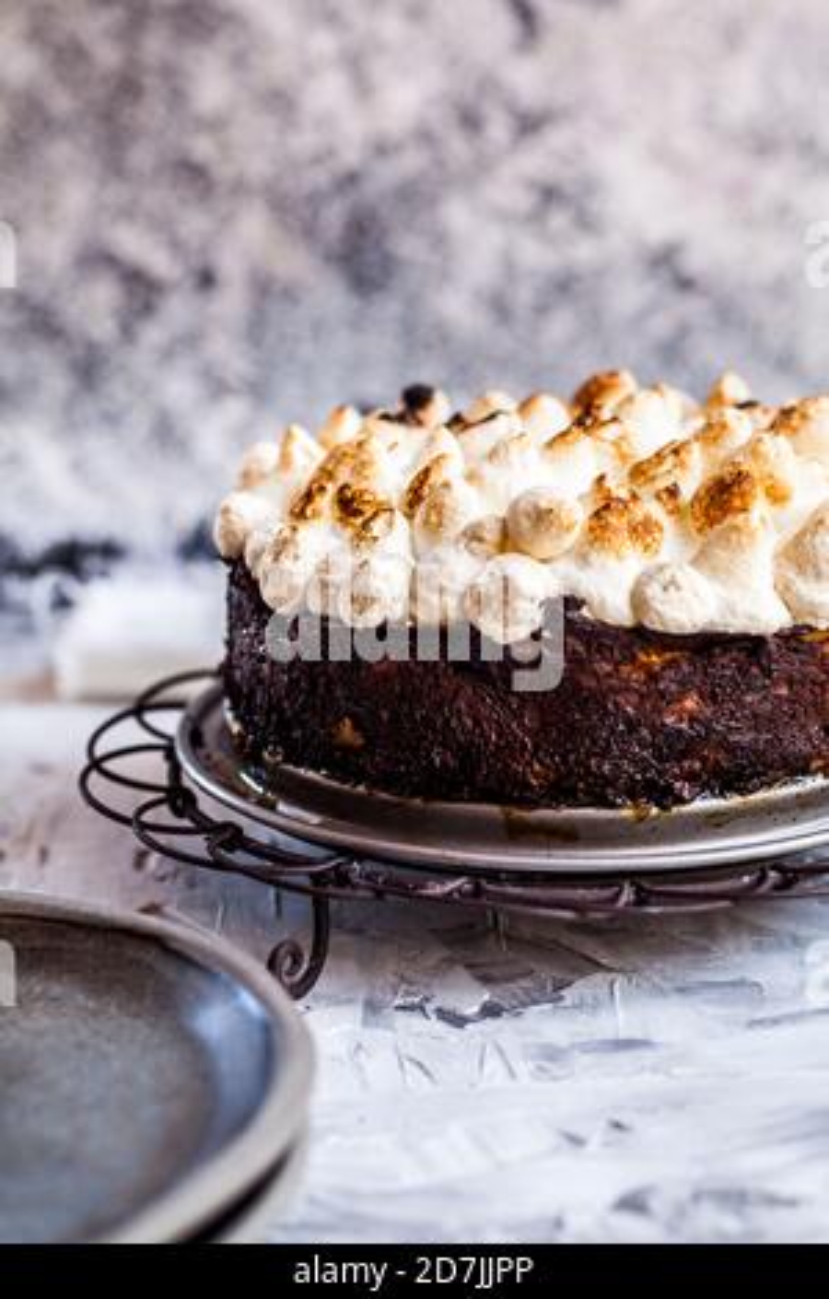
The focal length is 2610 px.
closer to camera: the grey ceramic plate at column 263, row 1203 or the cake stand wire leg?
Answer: the grey ceramic plate
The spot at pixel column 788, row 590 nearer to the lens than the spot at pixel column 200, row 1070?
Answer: nope
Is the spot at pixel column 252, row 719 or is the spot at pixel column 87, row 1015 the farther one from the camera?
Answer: the spot at pixel column 252, row 719
